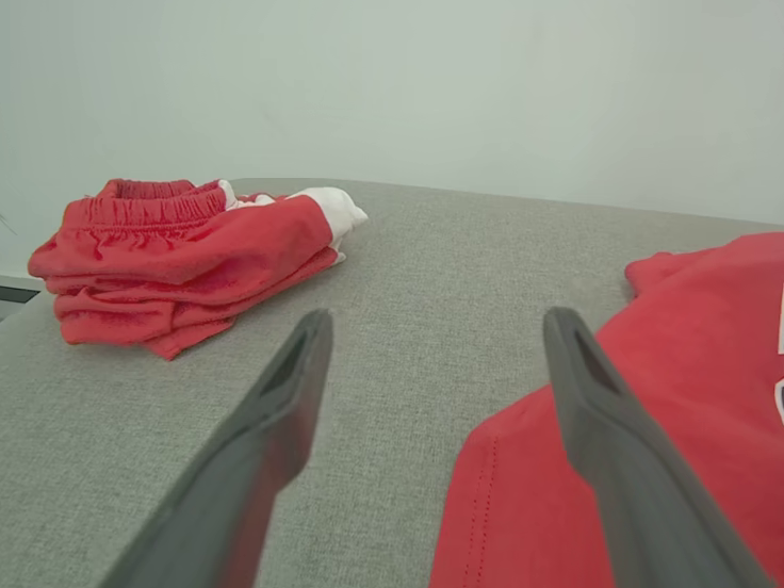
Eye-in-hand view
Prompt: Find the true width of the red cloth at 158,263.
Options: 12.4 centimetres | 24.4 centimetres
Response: 12.4 centimetres

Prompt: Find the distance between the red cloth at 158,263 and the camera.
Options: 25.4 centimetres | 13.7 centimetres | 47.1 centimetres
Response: 25.4 centimetres

